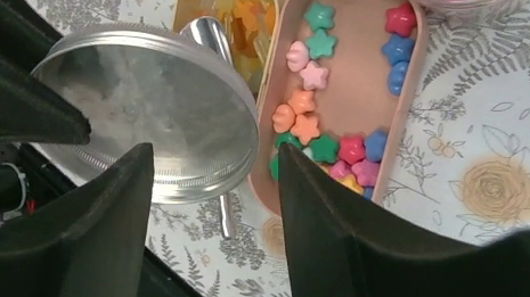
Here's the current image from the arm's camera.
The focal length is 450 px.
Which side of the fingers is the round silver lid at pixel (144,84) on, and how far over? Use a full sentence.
In the left-right direction, the round silver lid at pixel (144,84) is displaced from the claw by 2.4 cm to the left.

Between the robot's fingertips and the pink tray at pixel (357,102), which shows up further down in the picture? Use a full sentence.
The robot's fingertips are further down in the picture.

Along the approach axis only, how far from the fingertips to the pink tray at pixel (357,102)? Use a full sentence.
Along the tool axis, the pink tray at pixel (357,102) sits beyond the tool tip by 13.7 cm.

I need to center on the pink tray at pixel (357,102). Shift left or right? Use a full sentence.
The pink tray at pixel (357,102) lies to the gripper's right.

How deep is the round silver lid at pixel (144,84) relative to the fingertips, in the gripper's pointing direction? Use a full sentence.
The remaining forward travel before the fingers are even with the round silver lid at pixel (144,84) is 2.0 cm.

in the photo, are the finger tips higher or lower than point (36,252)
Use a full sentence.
In the photo, the finger tips appear higher than point (36,252).

